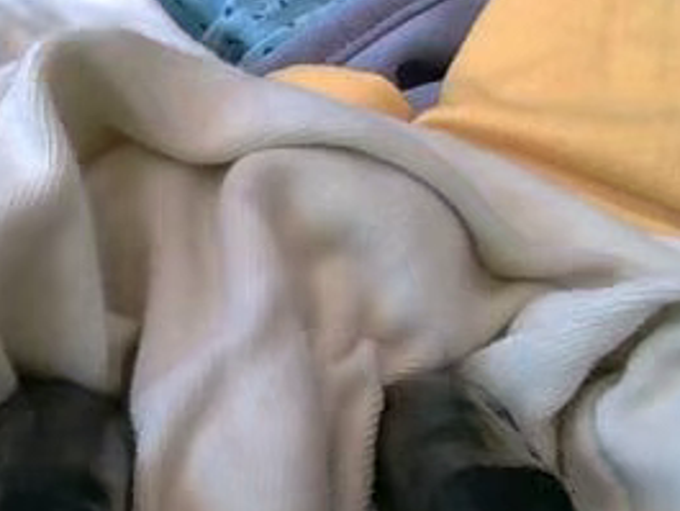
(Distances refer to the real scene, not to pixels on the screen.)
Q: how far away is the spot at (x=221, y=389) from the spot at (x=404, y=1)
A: 13.8 centimetres.
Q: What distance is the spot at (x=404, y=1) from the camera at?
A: 21.2 centimetres.
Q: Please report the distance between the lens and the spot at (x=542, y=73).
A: 15.9 centimetres.
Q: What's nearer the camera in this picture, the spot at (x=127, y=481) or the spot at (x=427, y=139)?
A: The spot at (x=127, y=481).
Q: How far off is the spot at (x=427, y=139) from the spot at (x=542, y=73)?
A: 4.4 centimetres.
